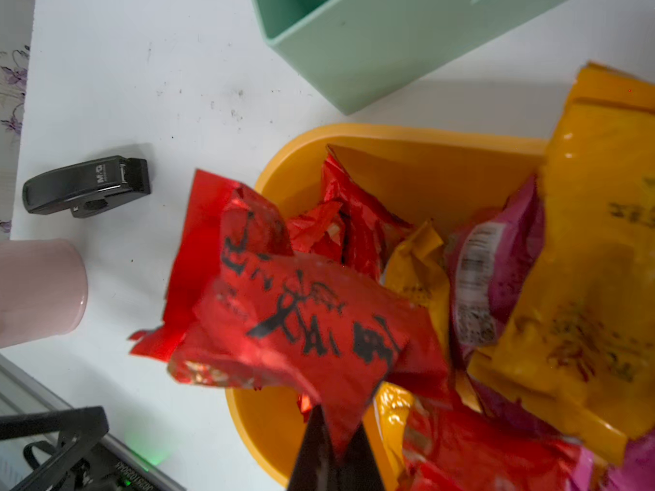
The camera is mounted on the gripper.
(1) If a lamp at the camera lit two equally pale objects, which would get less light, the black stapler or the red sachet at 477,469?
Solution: the black stapler
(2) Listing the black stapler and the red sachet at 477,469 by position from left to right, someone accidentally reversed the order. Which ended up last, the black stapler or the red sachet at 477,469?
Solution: the black stapler
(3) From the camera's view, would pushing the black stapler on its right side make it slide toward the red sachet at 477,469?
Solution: no
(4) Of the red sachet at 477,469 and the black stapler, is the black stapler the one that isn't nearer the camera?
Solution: yes
